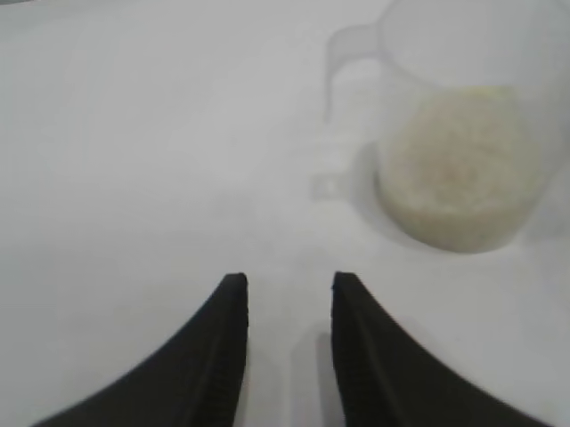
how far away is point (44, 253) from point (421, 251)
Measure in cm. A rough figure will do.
16
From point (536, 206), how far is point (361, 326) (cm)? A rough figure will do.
14
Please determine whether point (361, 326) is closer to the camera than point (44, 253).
Yes
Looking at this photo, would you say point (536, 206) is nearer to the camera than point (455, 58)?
Yes
